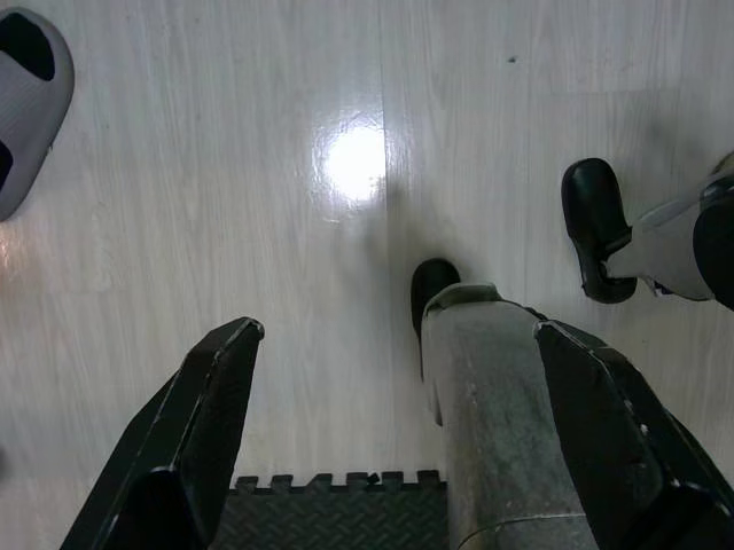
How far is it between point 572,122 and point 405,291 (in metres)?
0.299

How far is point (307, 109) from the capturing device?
0.588 meters

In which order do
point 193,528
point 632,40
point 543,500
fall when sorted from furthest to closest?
point 632,40 > point 543,500 > point 193,528

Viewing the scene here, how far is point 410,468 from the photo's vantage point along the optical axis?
0.655 meters

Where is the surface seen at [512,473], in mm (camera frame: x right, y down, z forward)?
(39, 56, 130)

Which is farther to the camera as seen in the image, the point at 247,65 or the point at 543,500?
the point at 247,65

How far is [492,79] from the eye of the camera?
0.574m

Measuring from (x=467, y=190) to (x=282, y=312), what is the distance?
0.291 m

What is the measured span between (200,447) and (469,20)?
61.2 cm

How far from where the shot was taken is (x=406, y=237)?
0.611 m

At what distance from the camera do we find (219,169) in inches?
23.81

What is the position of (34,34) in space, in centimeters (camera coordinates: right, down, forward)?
(-37.8, -26.9, 52.4)

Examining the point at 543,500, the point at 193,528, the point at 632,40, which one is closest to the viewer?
the point at 193,528

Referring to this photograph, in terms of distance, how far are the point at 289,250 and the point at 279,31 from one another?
27.2 cm

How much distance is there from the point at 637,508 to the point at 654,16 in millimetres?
663

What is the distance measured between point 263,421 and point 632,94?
2.111 feet

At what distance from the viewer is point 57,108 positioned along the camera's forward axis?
56.1 centimetres

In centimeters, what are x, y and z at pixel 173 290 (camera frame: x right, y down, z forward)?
(-26.6, 2.2, 63.0)

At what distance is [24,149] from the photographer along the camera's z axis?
55.2 centimetres

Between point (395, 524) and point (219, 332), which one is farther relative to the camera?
point (395, 524)

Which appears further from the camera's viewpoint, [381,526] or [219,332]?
[381,526]

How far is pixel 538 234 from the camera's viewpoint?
0.605m

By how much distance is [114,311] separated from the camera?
0.646 m
